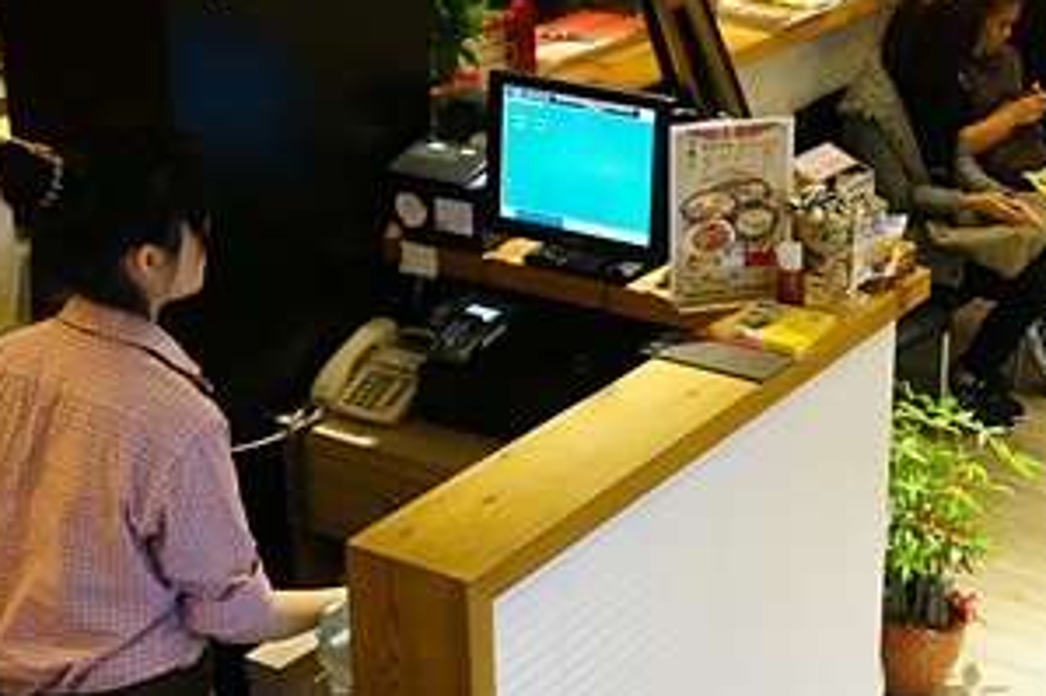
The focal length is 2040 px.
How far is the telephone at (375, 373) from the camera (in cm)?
338.7
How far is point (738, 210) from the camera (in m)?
3.246
